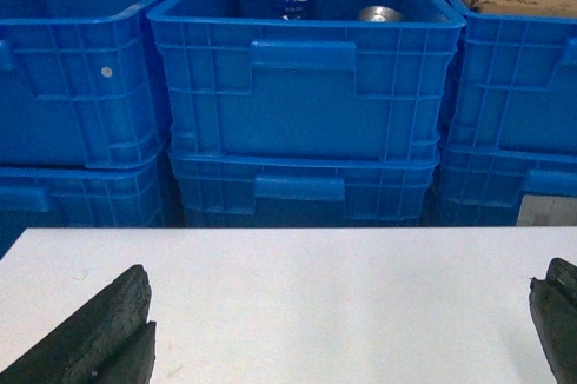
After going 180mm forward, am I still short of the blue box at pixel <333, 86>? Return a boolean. true
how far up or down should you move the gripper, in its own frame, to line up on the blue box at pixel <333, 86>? 109mm down
